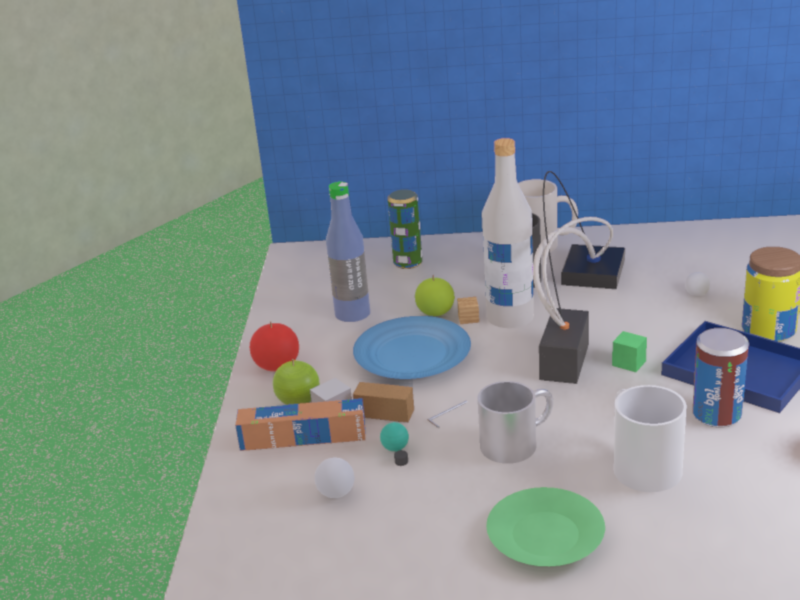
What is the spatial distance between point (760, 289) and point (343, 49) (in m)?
0.846

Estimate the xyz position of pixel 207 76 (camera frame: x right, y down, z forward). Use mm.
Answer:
(-702, -815, 4086)

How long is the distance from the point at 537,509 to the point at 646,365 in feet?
1.218

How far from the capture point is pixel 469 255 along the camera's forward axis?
201.4 centimetres

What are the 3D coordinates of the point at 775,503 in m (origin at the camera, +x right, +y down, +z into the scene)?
(0.461, 0.250, 1.377)

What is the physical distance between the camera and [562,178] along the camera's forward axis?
211.8 centimetres

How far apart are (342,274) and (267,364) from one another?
204 millimetres

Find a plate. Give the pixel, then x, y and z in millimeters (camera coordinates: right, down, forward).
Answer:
(411, 347), at (18, 74, 1750)

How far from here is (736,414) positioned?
150.9 centimetres

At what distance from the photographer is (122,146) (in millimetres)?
3880

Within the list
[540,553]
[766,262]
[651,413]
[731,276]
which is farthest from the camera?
[731,276]

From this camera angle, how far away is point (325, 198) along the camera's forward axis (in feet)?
7.071

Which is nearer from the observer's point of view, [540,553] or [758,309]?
[540,553]

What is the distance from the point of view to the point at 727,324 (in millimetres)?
1745

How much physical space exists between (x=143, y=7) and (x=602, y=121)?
87.85 inches

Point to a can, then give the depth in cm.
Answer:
(405, 229), 194.4 cm

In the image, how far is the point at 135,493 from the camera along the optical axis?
2746 mm

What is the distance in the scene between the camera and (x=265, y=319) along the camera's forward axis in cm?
186.9
